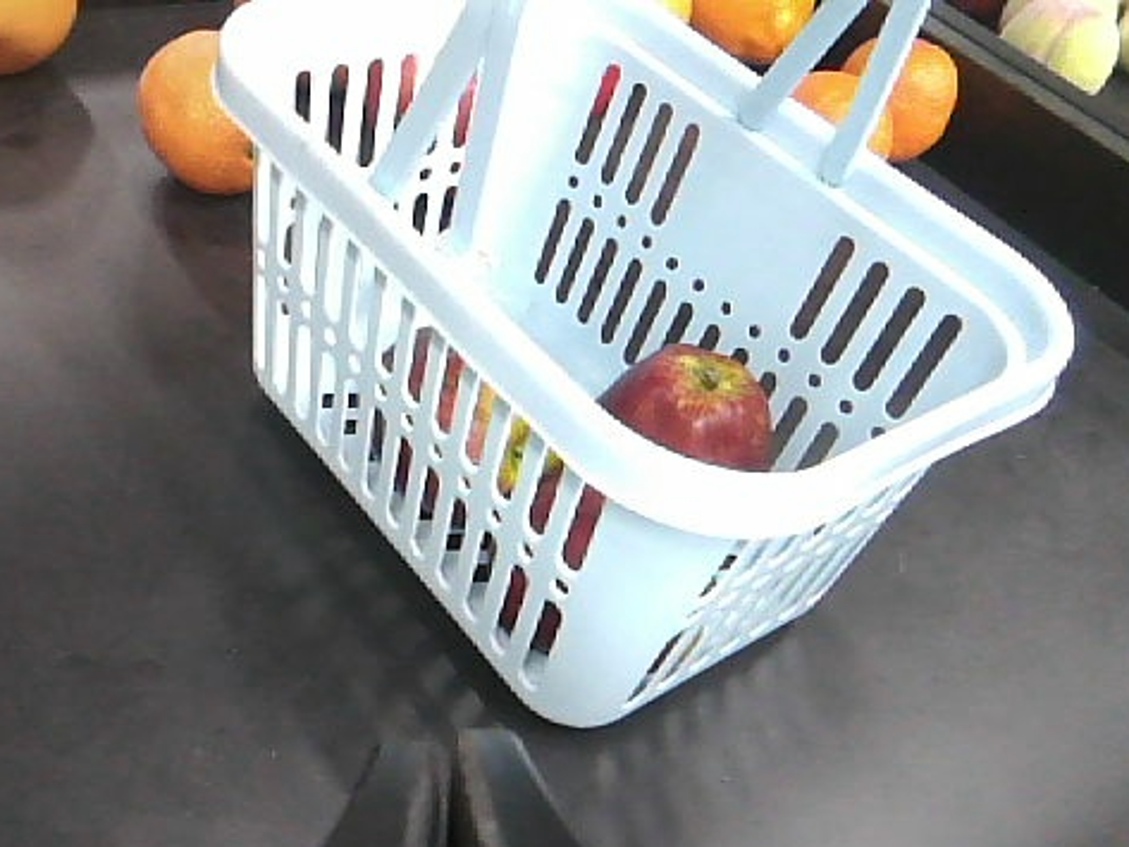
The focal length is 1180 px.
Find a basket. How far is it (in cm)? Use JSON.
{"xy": [516, 196], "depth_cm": 56.5}
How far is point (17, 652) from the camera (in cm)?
42.3
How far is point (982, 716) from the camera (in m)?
0.48
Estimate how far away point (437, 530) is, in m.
0.43
